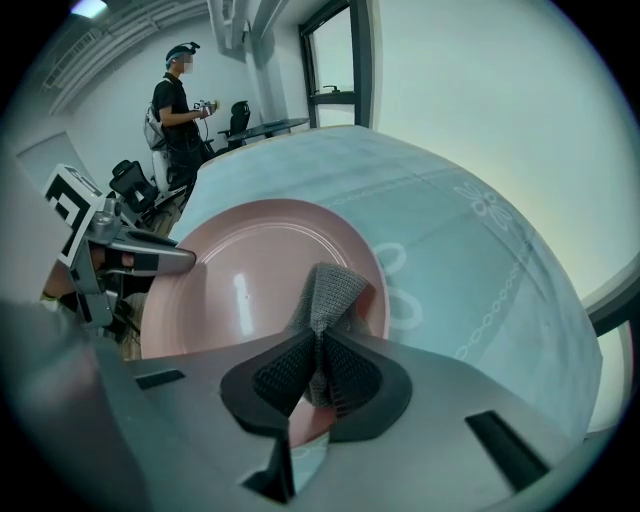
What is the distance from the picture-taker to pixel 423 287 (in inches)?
6.09

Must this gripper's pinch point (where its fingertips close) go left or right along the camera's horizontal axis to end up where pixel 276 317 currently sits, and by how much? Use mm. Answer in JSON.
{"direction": "left", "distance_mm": 38}

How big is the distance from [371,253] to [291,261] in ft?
0.303

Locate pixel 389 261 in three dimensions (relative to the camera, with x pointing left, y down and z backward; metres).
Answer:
(-0.084, 0.008, -0.173)

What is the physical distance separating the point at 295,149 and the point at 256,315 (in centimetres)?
41.6

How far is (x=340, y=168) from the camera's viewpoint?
0.294m

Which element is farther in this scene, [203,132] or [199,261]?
[203,132]

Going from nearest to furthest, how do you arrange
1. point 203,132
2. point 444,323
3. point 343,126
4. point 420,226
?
point 444,323, point 420,226, point 343,126, point 203,132

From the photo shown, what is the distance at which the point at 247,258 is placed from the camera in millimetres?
186

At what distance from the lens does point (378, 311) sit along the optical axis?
0.124m

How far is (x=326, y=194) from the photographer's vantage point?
245 millimetres

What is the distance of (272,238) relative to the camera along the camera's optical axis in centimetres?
19.7

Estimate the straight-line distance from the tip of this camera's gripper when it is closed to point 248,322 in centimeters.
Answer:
8.1

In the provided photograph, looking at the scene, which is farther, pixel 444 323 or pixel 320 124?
pixel 320 124

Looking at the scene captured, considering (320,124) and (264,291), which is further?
(320,124)

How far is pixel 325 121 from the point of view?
4.200 feet

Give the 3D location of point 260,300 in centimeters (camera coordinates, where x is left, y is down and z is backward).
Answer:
(6.6, 5.1, -15.8)

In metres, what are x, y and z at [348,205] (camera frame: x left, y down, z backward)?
(-0.045, -0.077, -0.228)

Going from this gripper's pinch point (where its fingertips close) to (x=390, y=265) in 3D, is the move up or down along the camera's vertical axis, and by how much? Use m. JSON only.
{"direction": "up", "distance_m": 0.040}

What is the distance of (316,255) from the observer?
17.7cm

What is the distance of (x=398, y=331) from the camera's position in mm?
133

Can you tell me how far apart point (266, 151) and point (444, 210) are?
46.4 cm

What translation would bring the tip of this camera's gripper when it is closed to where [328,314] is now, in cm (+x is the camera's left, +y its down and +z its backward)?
(-1.4, -0.8, -0.4)

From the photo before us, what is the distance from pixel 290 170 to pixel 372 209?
19.7 cm

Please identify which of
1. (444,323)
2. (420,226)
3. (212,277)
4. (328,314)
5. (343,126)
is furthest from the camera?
(343,126)

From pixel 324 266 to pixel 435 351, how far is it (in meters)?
0.147

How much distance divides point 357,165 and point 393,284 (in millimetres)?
271
